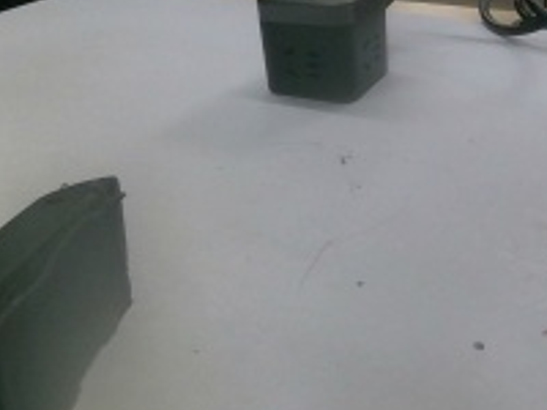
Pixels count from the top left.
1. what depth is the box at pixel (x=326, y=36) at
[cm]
31.3 centimetres
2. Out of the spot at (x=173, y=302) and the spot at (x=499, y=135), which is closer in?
The spot at (x=173, y=302)
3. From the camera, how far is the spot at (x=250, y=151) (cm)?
29.9 centimetres
